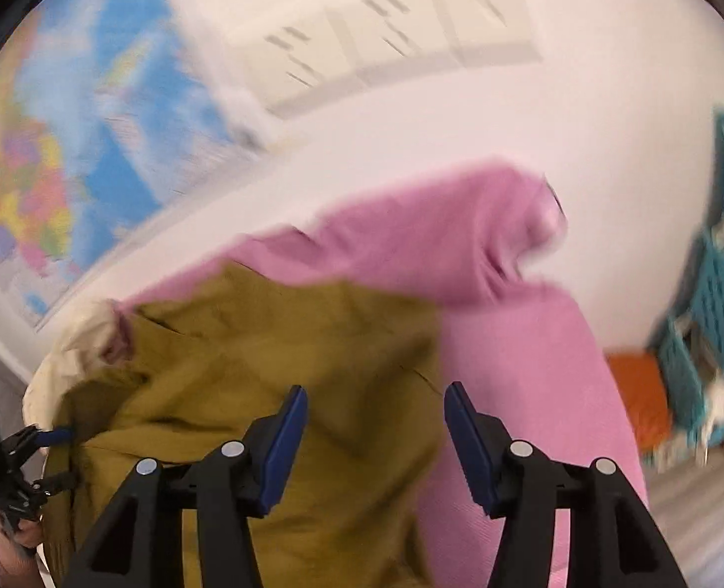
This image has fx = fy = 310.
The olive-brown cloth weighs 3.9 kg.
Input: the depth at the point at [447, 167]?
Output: The point at [447, 167] sits about 25.4 cm away.
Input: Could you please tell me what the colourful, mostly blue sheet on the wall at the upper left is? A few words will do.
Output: A map
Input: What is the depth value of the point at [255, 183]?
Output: It's roughly 27.7 cm from the lens.
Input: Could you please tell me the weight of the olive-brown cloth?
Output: The olive-brown cloth weighs 3.9 kg.
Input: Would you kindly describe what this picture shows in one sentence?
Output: A slightly blurry view past black gripper fingers shows a bed with a pink cover and a rumpled olive-brown cloth on it, beside a white wall, with storage baskets off to the right.
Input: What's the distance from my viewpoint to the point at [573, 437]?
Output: Maybe 14.2 cm.
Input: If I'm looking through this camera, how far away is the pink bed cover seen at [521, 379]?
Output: Depth: 18.6 cm.
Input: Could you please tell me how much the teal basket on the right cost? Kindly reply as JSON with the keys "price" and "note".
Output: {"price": null, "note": "I'm sorry, but the price can't be told from the photo."}
